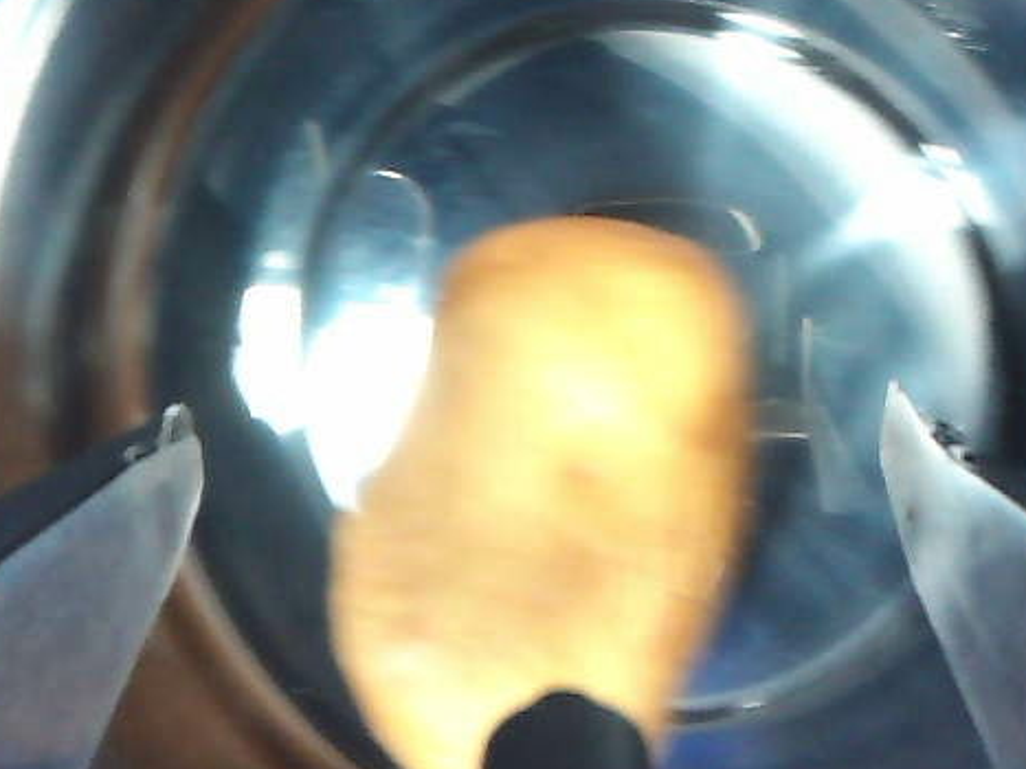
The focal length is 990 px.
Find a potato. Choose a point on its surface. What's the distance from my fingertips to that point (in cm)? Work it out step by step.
Where the fingertips would meet: pixel (548, 436), depth ≈ 13.4 cm
Potato: pixel (539, 545), depth ≈ 12.3 cm
Ahead = object depth - fingertip depth = 12.3 - 13.4 = -1.1 cm
Right of the fingertips ≈ -0.1 cm
Down from the fingertips ≈ 1.2 cm
Distance = sqrt(ahead^2 + right^2 + down^2) = sqrt((-1.1)^2 + (-0.1)^2 + 1.2^2) = 1.6 cm
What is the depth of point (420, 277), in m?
0.204
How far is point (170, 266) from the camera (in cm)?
18.3
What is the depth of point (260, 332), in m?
0.196
